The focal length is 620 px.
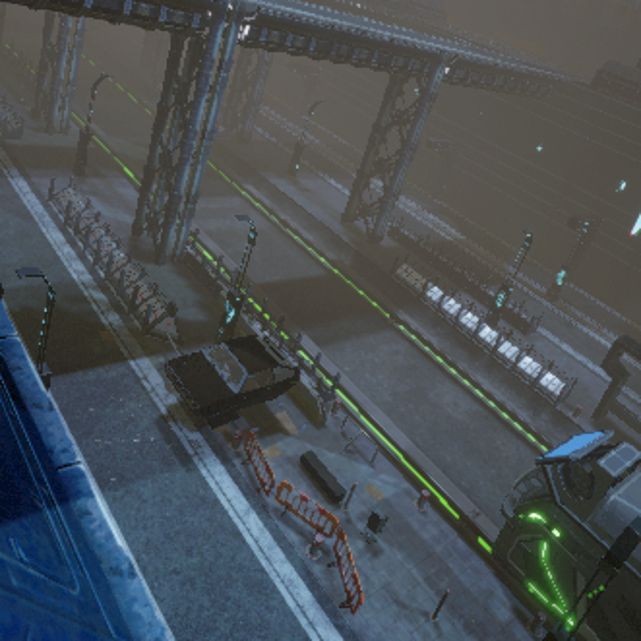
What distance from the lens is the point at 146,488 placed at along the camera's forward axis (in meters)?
18.3

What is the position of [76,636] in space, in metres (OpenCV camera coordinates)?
(-0.33, 0.42, 0.96)

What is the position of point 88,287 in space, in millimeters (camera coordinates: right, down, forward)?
(-9212, -1512, 24972)

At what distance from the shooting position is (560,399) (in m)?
28.2

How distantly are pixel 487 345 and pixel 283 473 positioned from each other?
14183 mm

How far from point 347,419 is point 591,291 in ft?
82.0

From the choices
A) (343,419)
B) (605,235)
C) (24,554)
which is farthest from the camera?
(605,235)

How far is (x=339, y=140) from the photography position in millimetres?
54353

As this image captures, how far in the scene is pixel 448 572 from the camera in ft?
63.2

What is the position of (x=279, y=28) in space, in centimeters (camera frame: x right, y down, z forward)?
(-172, -1242, 2445)

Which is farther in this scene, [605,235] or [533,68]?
[605,235]

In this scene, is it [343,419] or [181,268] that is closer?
[343,419]

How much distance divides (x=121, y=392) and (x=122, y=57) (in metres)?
46.6

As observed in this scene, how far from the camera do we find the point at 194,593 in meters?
16.4

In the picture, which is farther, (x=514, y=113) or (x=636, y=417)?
(x=514, y=113)

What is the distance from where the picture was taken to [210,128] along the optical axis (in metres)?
24.9

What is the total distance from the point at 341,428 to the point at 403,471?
290 cm

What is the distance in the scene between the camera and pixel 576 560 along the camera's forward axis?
58.1ft

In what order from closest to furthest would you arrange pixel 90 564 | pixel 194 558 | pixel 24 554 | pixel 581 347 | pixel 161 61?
pixel 24 554 < pixel 90 564 < pixel 194 558 < pixel 581 347 < pixel 161 61

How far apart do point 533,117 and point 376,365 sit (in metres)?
23.7

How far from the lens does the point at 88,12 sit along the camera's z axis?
19.4 metres

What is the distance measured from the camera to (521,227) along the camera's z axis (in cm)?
4363

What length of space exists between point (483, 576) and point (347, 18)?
78.1 ft
